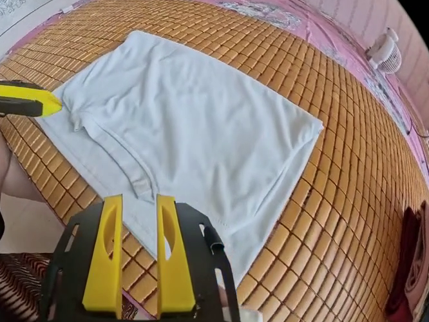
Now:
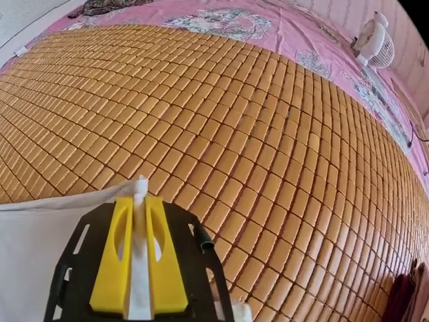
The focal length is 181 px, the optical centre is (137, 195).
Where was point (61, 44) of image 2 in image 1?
[117, 5]
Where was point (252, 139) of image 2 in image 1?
[297, 83]
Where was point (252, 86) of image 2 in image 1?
[291, 56]
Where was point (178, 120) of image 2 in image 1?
[247, 63]
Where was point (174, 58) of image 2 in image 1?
[233, 28]
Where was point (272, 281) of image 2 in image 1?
[327, 165]
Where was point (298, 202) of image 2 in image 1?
[330, 124]
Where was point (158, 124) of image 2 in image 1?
[234, 62]
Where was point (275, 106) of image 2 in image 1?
[307, 71]
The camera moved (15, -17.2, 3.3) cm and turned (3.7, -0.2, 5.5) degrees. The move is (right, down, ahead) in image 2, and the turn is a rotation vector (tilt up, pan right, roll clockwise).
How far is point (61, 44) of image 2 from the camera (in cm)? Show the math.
Match in image 1: (117, 5)
Lens distortion: too large to triangulate
Depth by eye ~ 55.8 cm
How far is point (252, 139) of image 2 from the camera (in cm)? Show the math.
Match in image 1: (297, 83)
Lens distortion: too large to triangulate
Depth by eye ~ 23.6 cm
